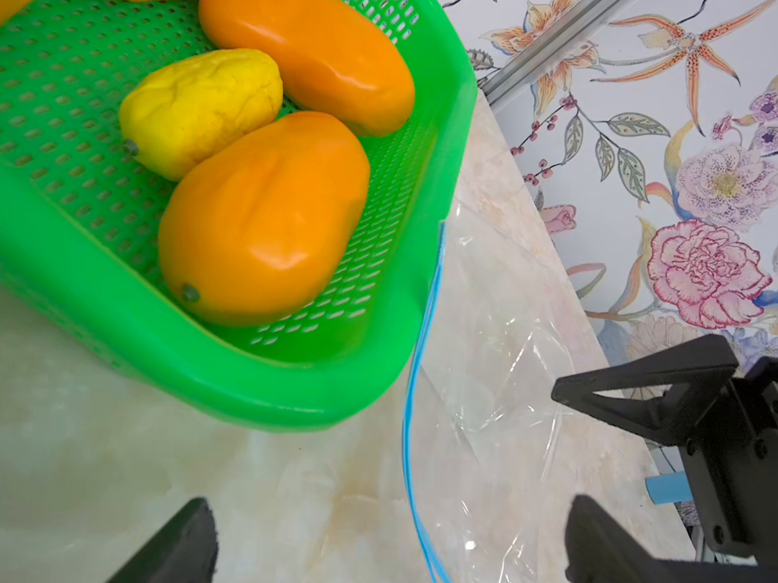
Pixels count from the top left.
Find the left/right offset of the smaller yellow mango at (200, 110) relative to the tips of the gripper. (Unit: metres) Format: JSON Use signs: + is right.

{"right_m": -0.083}

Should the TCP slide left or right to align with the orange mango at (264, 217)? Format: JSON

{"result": "left"}

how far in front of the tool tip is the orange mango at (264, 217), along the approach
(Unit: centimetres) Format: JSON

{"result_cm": 9.2}

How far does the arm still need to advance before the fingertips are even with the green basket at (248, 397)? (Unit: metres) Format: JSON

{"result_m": 0.018}

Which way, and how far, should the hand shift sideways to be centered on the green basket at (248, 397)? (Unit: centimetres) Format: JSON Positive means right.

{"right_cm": -3.4}

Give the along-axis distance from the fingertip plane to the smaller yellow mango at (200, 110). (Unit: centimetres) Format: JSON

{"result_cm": 13.5}

